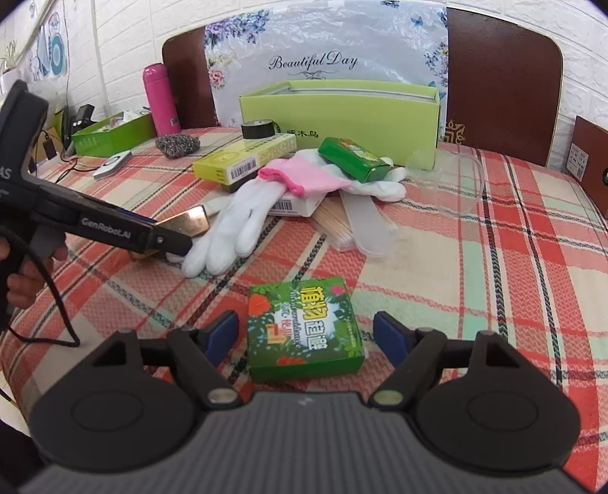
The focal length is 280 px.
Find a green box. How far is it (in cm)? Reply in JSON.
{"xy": [303, 333], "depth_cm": 14.8}
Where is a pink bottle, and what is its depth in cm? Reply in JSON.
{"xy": [157, 86], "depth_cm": 52.3}
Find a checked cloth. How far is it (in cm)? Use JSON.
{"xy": [520, 268], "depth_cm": 19.3}
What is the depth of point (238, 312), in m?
0.186
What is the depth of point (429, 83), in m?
0.377
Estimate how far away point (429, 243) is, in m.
0.229
